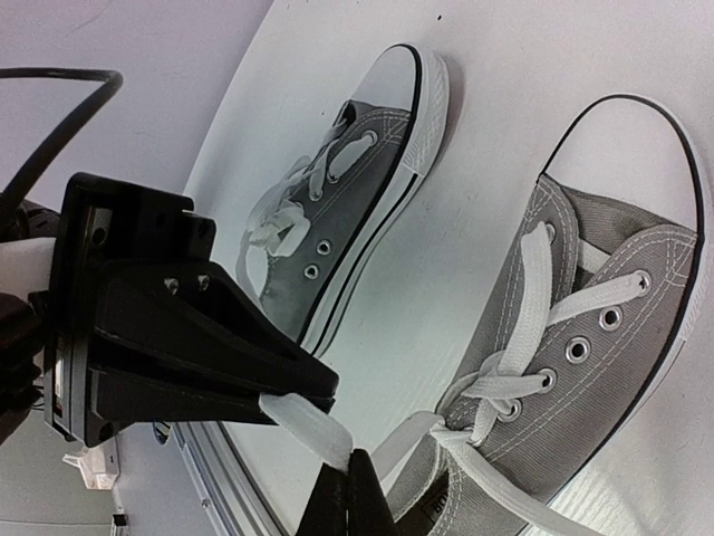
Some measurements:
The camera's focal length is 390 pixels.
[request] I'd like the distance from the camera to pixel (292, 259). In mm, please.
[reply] About 242mm from the camera.
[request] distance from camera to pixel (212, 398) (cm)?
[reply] 11.5cm or so.
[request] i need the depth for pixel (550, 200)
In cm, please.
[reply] It's roughly 13.9cm from the lens.
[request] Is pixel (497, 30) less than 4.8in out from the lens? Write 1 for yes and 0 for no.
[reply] 0
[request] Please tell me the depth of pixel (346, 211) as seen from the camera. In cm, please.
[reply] I'd estimate 23.7cm.
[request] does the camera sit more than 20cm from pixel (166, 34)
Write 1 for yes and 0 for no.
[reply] 1
